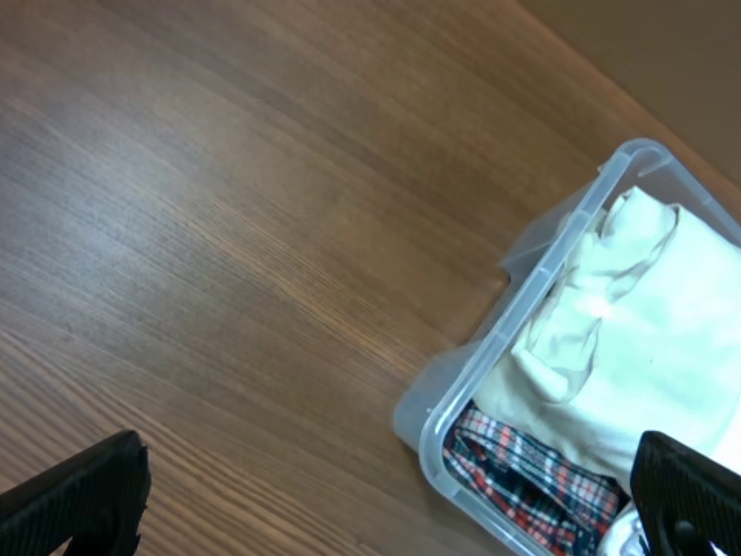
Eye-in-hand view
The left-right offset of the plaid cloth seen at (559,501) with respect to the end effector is 11.6 cm to the right.
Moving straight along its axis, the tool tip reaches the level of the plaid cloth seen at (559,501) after 17.7 cm.
